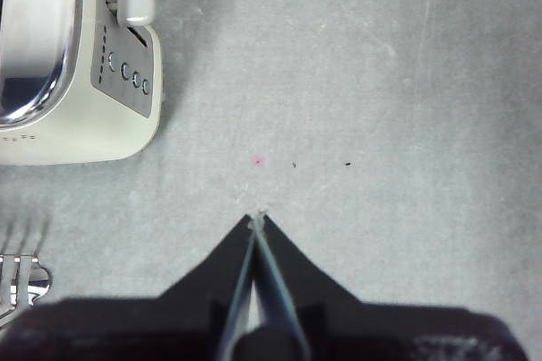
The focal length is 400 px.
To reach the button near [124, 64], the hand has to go left.
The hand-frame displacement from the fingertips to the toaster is 12.2 cm left, 3.0 cm up and 14.0 cm forward.
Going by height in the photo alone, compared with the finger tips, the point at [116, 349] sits lower.
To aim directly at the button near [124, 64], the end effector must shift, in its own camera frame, up.
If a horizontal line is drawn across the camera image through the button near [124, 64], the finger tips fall below it.
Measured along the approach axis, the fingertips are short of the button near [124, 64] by 20.7 cm.
